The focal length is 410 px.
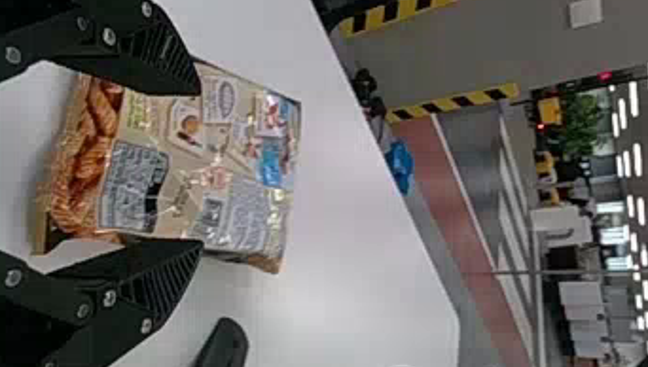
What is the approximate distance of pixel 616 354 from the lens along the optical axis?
5.927 meters

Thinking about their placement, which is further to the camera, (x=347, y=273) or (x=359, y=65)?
(x=359, y=65)

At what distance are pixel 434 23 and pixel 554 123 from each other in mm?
5708

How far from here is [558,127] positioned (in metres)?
6.719

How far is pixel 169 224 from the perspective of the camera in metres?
0.297

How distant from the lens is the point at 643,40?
5.926 feet

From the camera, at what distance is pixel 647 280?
229.43 inches

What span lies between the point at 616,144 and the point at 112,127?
7.940m

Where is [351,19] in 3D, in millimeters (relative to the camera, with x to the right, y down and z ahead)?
(153, -909, 2231)

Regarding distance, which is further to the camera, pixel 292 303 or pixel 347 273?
pixel 347 273

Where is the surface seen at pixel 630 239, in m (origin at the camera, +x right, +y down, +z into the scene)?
(5.070, 0.928, 6.634)

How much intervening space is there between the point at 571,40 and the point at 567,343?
6126mm

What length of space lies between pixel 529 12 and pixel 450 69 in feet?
1.566

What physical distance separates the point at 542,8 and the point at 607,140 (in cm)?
595.8

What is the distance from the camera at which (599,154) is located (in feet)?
21.770

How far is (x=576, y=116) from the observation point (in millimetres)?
6509

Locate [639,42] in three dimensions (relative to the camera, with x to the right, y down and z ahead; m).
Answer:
(1.464, -0.655, 1.814)

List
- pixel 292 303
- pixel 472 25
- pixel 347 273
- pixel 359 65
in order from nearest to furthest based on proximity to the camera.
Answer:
pixel 292 303 → pixel 347 273 → pixel 472 25 → pixel 359 65

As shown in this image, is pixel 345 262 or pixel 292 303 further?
pixel 345 262

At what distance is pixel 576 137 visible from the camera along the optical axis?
662.5 cm

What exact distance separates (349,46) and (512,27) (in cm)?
85.6

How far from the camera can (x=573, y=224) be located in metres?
6.444

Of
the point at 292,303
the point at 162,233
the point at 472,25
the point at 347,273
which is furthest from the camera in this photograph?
the point at 472,25
